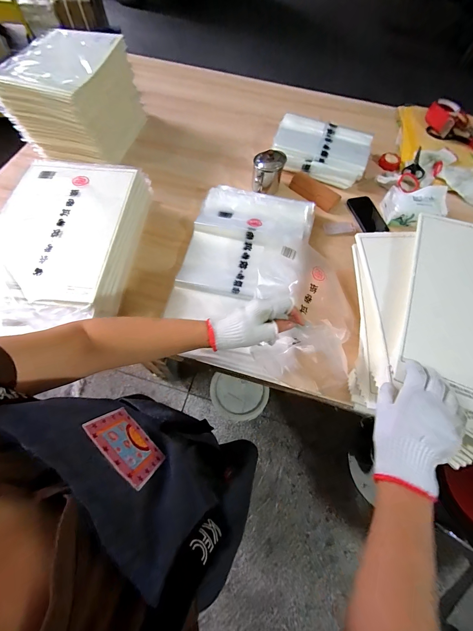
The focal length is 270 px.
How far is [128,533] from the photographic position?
0.208m

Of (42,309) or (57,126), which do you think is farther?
(57,126)

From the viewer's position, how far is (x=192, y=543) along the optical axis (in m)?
0.237

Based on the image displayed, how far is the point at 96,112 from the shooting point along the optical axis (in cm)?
73.3

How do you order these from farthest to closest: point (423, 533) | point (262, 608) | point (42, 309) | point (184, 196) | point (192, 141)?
point (262, 608) → point (192, 141) → point (184, 196) → point (42, 309) → point (423, 533)

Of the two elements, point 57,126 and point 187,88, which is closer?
point 57,126

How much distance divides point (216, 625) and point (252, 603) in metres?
0.148

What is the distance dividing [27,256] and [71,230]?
0.328 ft

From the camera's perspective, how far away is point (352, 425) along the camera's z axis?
4.159 ft

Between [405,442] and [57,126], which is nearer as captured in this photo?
[405,442]

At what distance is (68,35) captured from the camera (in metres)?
0.756

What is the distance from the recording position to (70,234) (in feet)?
1.935

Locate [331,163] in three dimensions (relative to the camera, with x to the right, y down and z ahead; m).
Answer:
(0.295, -0.474, 0.843)

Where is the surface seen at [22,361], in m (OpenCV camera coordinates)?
(-0.235, 0.050, 0.298)

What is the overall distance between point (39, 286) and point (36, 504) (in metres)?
0.465

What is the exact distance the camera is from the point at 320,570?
3.586 ft

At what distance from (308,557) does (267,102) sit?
1.796m

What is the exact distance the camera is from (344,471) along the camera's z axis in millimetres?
1240

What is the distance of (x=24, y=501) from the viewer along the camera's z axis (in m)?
0.182

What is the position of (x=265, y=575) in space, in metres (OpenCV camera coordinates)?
(0.118, 1.048, 1.091)

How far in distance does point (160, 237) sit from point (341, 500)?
1.322m

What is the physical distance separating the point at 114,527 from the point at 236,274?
0.556m

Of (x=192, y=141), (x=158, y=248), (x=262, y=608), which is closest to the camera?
(x=158, y=248)
